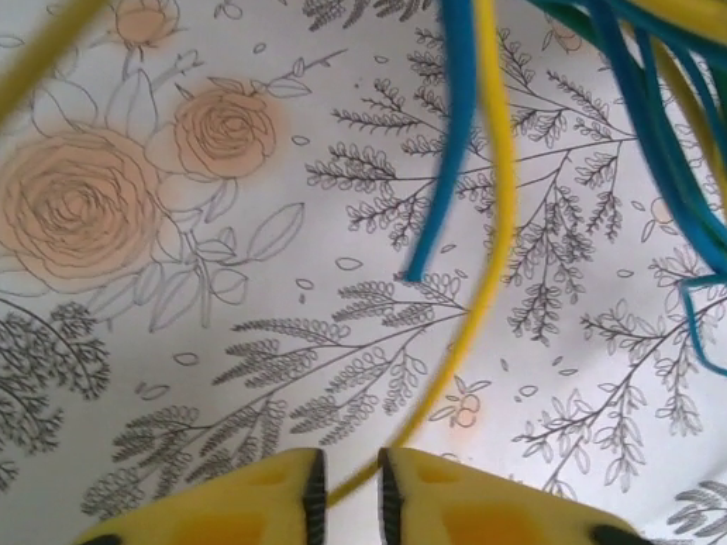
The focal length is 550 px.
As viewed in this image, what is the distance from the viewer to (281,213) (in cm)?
14.5

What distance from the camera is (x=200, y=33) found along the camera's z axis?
0.493 ft

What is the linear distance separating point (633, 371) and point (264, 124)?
12.7 centimetres

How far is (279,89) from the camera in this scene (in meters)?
0.153

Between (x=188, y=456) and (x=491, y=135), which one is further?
(x=491, y=135)

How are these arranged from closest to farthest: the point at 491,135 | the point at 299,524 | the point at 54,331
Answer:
the point at 299,524 → the point at 54,331 → the point at 491,135

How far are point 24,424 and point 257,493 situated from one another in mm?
75

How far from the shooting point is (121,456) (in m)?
0.122

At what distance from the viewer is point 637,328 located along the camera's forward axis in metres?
0.166

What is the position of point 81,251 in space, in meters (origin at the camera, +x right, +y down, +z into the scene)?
(-0.068, -0.005, 0.129)

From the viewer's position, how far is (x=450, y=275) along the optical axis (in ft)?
0.503

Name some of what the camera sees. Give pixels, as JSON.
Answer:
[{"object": "yellow strand", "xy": [506, 214]}]

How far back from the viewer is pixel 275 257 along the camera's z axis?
0.142 meters

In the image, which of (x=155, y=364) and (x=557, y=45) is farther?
(x=557, y=45)

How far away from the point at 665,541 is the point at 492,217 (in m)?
0.101

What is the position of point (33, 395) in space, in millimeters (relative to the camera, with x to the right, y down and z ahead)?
(-74, 28, 120)

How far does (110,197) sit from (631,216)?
0.502 feet

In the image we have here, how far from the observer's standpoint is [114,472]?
0.121 meters
